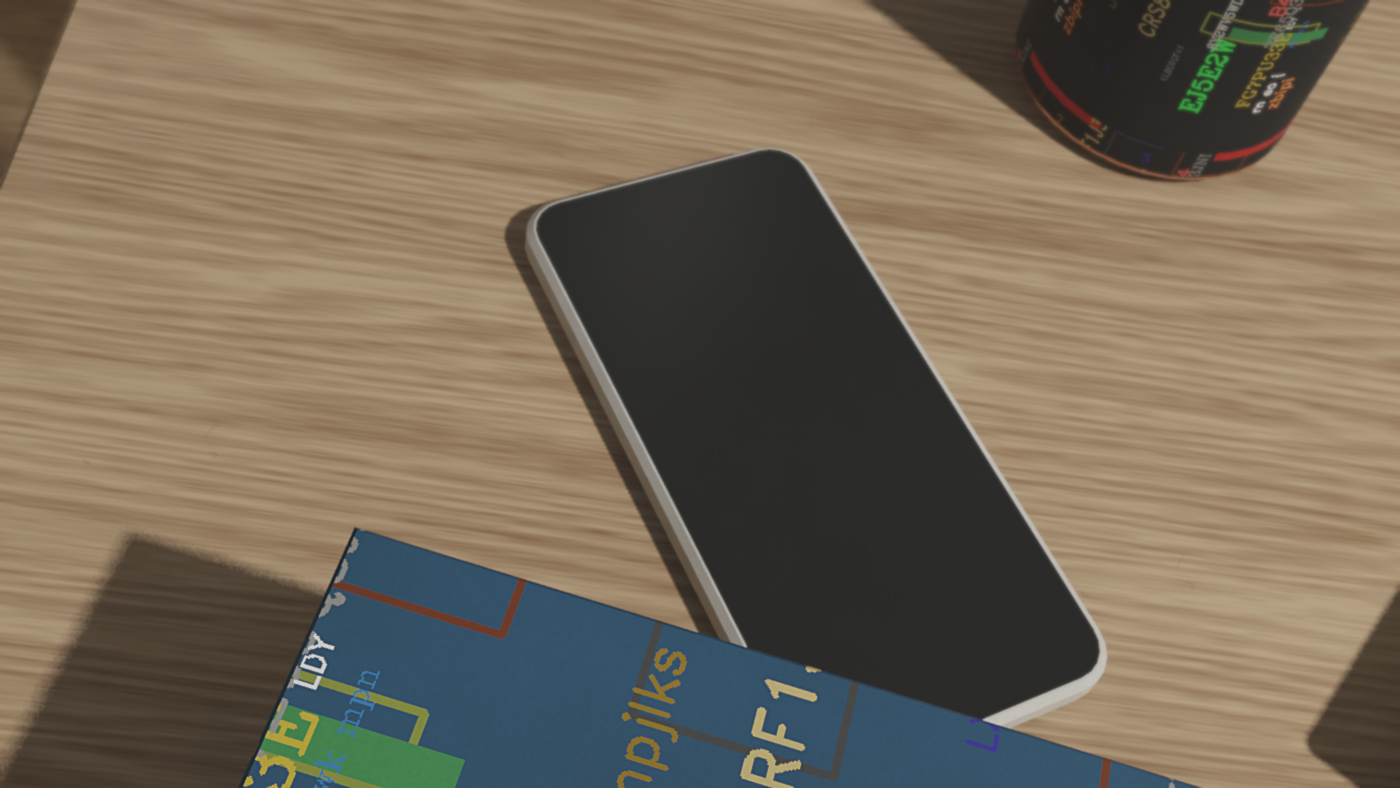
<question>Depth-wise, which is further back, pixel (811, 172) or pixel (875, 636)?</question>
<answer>pixel (811, 172)</answer>
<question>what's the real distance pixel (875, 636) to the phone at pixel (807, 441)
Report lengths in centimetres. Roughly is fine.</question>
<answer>5 cm</answer>
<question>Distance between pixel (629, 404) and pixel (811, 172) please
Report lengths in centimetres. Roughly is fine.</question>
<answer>8 cm</answer>
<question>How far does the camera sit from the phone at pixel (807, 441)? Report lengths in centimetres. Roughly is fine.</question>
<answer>35 cm</answer>
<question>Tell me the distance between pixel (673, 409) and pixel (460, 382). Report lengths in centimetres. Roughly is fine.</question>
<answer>5 cm</answer>
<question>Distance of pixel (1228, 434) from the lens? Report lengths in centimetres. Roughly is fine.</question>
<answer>38 cm</answer>
